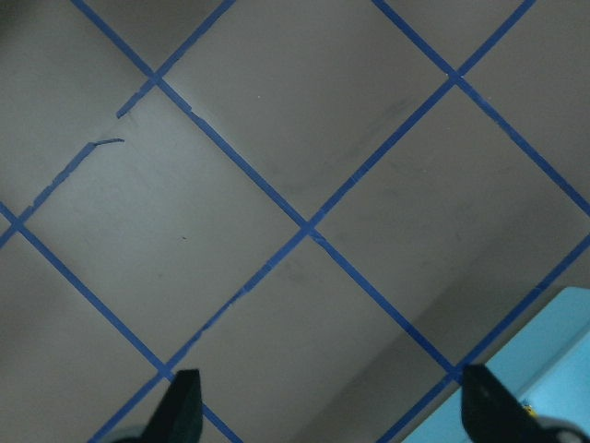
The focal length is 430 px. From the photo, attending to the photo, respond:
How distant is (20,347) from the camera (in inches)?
20.37

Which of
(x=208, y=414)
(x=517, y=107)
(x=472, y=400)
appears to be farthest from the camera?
(x=208, y=414)

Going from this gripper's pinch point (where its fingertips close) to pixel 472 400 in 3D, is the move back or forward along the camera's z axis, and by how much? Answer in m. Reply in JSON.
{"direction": "back", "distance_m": 0.024}

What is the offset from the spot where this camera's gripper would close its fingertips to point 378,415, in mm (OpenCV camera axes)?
(84, 171, 344)

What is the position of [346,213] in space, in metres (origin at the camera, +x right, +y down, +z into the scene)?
(0.057, -0.009, 0.495)

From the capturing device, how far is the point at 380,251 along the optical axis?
49.5cm

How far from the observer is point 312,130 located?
49.2cm

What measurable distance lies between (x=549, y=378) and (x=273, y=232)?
0.363 m

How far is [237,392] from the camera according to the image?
1.672 feet

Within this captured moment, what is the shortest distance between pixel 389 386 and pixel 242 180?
0.969 feet

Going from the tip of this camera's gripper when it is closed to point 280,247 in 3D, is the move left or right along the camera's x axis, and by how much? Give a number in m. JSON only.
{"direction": "left", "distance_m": 0.031}

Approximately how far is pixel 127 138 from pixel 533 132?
1.525ft

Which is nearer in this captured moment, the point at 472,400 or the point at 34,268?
the point at 472,400

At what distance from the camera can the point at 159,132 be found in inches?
19.67

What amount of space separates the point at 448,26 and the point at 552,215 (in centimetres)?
24.4

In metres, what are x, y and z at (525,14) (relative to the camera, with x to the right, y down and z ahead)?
(0.256, -0.232, 0.477)

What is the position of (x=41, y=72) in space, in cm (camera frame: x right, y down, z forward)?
(-30.0, -17.6, 50.3)

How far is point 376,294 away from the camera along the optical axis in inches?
19.61

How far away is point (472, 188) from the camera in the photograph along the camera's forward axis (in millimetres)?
488

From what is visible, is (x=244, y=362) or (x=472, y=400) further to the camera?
(x=244, y=362)

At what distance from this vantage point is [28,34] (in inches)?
19.74

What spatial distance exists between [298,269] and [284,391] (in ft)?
0.482

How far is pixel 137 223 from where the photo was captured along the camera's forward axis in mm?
505

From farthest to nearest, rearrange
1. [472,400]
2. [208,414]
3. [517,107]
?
[208,414], [517,107], [472,400]

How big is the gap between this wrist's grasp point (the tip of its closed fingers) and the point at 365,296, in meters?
0.346

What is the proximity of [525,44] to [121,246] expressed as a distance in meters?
0.517
